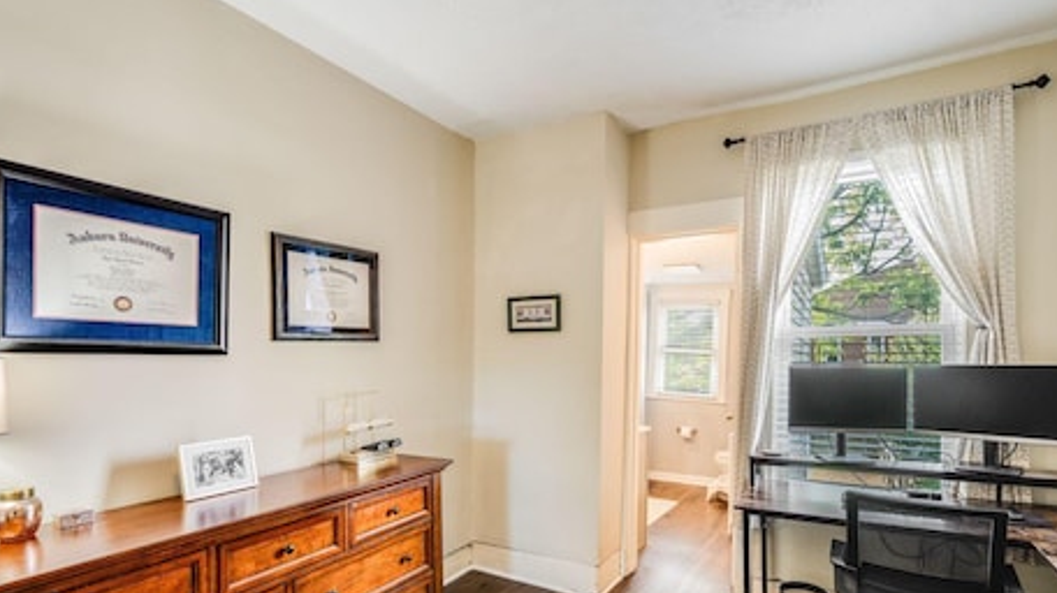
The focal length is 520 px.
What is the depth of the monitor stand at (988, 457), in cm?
243.9
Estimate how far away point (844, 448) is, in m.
2.787
